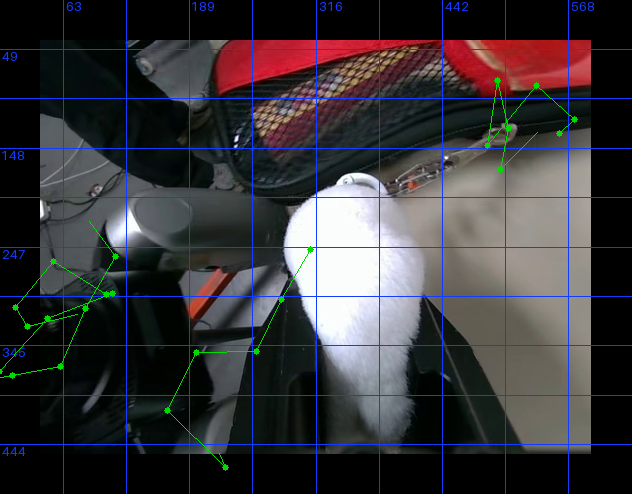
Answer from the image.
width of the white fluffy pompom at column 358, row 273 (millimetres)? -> Approx. 25 mm.
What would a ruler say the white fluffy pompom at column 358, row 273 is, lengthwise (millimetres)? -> Approx. 48 mm.
